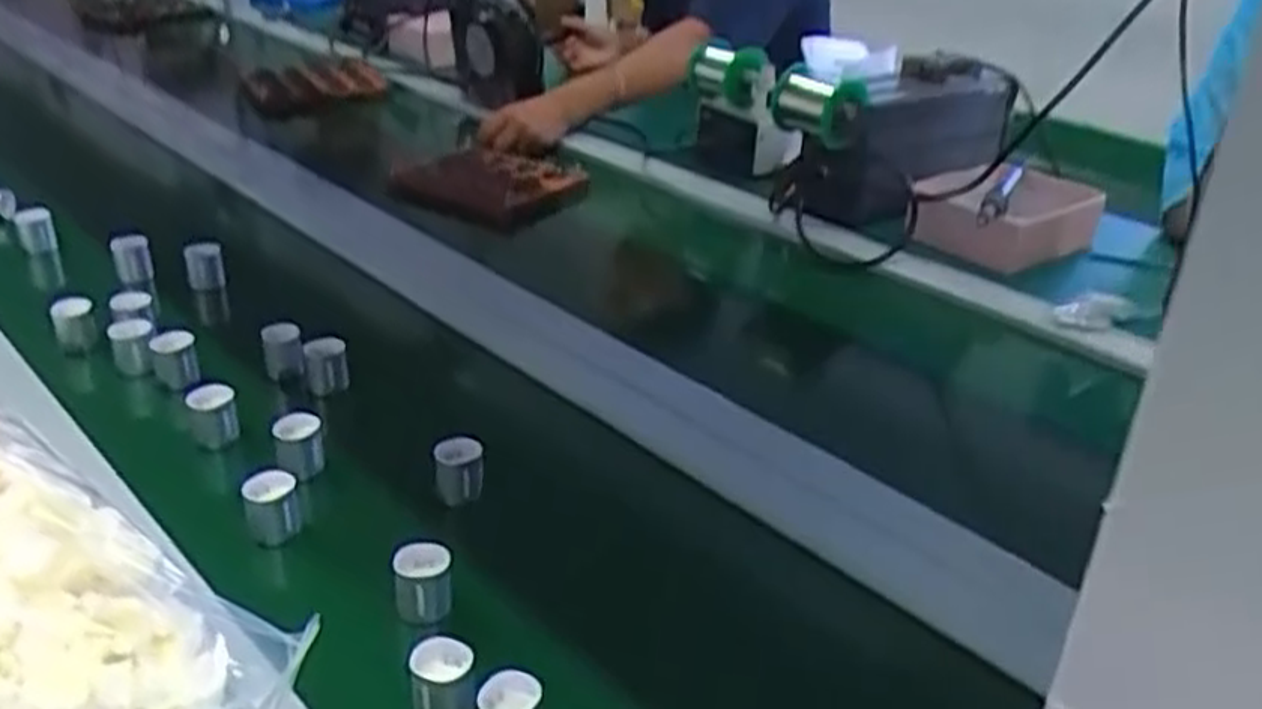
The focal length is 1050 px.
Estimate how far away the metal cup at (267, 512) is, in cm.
67.9
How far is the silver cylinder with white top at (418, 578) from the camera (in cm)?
61.6
